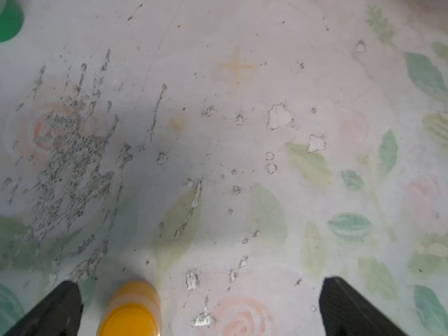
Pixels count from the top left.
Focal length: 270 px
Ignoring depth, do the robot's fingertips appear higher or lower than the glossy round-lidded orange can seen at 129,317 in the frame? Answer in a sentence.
In the frame, the robot's fingertips appear higher than the glossy round-lidded orange can seen at 129,317.
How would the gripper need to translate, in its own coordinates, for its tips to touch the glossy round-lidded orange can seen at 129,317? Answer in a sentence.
In the end effector's own frame, reaching the glossy round-lidded orange can seen at 129,317 takes a move of 0.036 metres left, 0.051 metres down and 0.018 metres forward.
